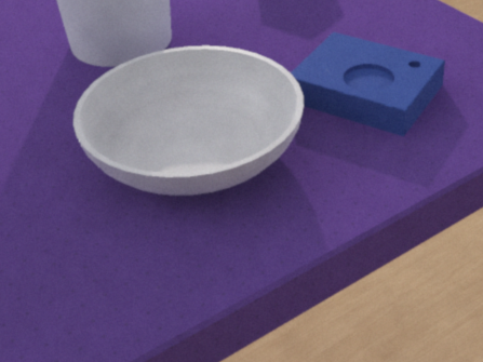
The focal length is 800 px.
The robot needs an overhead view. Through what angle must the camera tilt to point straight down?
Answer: about 50°
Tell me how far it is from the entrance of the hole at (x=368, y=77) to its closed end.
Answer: about 0.3 centimetres
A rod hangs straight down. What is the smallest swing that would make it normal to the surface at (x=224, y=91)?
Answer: about 40°
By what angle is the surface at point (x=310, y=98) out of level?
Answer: about 90°
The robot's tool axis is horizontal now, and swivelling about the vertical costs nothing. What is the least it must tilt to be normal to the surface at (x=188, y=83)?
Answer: about 43°
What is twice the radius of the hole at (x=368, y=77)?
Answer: about 2.9 centimetres
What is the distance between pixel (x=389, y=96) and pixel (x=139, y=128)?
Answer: about 13.6 centimetres
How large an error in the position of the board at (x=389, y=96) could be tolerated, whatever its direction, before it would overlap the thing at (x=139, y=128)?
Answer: about 1.3 centimetres
